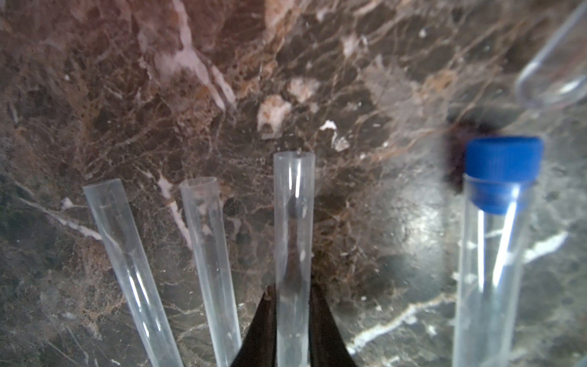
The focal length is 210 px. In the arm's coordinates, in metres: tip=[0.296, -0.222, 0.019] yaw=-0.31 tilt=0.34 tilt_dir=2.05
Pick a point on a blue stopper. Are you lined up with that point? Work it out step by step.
Blue stopper: at (502, 159)
Spot straight below the gripper: (291, 287)
Error right in the image ≈ 0.064 m
Error up in the image ≈ 0.062 m
Image right, in the arm's axes = (cos(yaw), sin(yaw)) = (cos(-0.31), sin(-0.31)) = (0.952, -0.305)
Image up, in the arm's axes = (-sin(yaw), cos(yaw)) = (0.305, 0.952)
Move = error right · image right + error up · image up = 0.064 · (0.952, -0.305) + 0.062 · (0.305, 0.952) = (0.080, 0.040) m
Goal = tip + move = (0.296, -0.222) + (0.080, 0.040) = (0.376, -0.182) m
Distance to move = √(0.080² + 0.040²) = 0.089 m
Lined up (within 0.02 m)? 0.089 ≥ 0.02, so no
